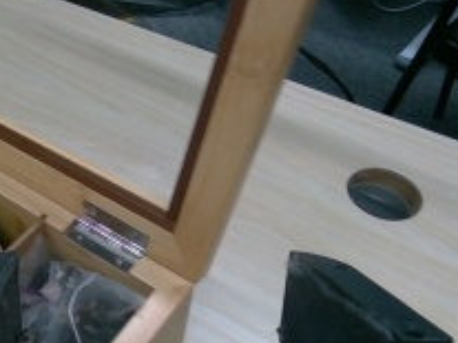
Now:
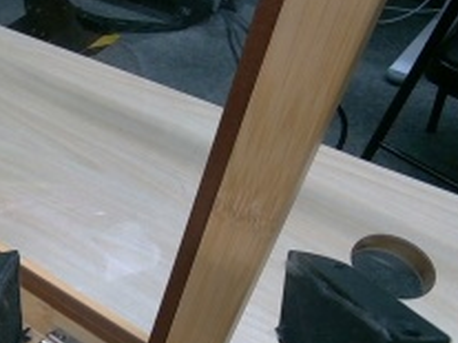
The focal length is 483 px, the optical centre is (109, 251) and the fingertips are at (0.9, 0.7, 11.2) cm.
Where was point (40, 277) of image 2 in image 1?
[78, 164]
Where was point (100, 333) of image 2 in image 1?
[128, 204]
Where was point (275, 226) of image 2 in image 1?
[273, 80]
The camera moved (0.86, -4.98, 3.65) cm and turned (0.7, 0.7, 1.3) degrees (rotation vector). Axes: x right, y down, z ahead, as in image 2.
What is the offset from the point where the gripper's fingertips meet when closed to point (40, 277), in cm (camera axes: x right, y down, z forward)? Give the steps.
Same point in image 1: (78, 164)
Lens distortion: small
Without the rotation = (78, 164) rotated by (-0.7, -0.7, -1.3) degrees = (70, 171)
Shift in y = 171 - 277 = -106 px
Pixels from centre = 171 - 251 = -80 px
Depth = (focal length * move down - pixels from centre * move ahead) / shift = (483 * (-4.98) - (-80) * 3.65) / (-106) = (-2405.34 - (-292)) / (-106) = -2113.34 / (-106) = 19.9 cm
Right of the camera = (x - centre x) * depth / focal length = (40 - 109) * 19.9 / 483 = -2.8 cm
Down from the camera = (y - centre y) * depth / focal length = (277 - 251) * 19.9 / 483 = 1.1 cm
Offset = (right, down, depth) - fingertips = (-2.8, 1.1, 19.9) - (0.9, 0.7, 11.2) = (-3.7, 0.4, 8.7) cm
Would closing now pinch that exact spot? no
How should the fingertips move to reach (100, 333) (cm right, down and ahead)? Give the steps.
Same point in image 1: (128, 204)
Lens distortion: small
Without the rotation = (128, 204) rotated by (-0.7, -0.7, -1.3) degrees = (121, 210)
Shift in y = 210 - 333 = -123 px
Pixels from centre = 210 - 251 = -41 px
Depth = (focal length * move down - pixels from centre * move ahead) / shift = (483 * (-4.98) - (-41) * 3.65) / (-123) = (-2405.34 - (-149.65)) / (-123) = -2255.69 / (-123) = 18.3 cm
Right of the camera = (x - centre x) * depth / focal length = (100 - 109) * 18.3 / 483 = -0.3 cm
Down from the camera = (y - centre y) * depth / focal length = (333 - 251) * 18.3 / 483 = 3.1 cm
Offset = (right, down, depth) - fingertips = (-0.3, 3.1, 18.3) - (0.9, 0.7, 11.2) = (-1.2, 2.4, 7.1) cm
Would closing now pinch that exact spot? no
